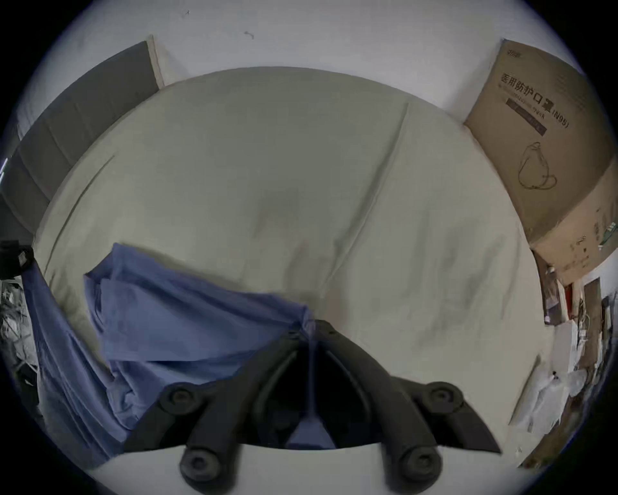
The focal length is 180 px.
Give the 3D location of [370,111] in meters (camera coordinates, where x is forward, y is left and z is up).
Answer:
(0.280, -0.120, 0.267)

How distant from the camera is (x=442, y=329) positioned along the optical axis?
4.72 inches

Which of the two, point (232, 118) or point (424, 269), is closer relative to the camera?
point (424, 269)

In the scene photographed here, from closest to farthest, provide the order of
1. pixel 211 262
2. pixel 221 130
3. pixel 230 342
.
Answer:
1. pixel 230 342
2. pixel 211 262
3. pixel 221 130

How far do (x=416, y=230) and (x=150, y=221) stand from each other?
10.78 inches

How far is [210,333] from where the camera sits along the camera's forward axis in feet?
0.36

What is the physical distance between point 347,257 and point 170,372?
17.1 cm

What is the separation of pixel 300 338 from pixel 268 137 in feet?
0.76

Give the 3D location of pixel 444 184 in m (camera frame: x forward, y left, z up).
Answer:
(0.201, -0.191, 0.088)

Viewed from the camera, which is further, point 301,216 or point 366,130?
point 366,130

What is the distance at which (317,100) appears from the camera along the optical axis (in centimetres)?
28.2

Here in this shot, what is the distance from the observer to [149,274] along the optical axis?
12.0 cm

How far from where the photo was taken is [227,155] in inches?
7.43

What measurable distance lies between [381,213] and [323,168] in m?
0.08

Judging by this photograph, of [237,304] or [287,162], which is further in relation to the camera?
[287,162]

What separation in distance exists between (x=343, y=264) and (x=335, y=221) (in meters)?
0.04

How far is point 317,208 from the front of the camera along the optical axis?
161 millimetres

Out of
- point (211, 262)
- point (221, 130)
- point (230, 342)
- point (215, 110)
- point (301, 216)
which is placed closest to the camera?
point (230, 342)

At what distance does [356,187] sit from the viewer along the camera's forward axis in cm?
17.6

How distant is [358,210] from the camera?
0.16 meters

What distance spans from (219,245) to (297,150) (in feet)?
0.47

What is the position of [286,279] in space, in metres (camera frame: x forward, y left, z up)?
(0.132, 0.016, -0.023)

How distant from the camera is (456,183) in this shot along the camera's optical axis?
208mm
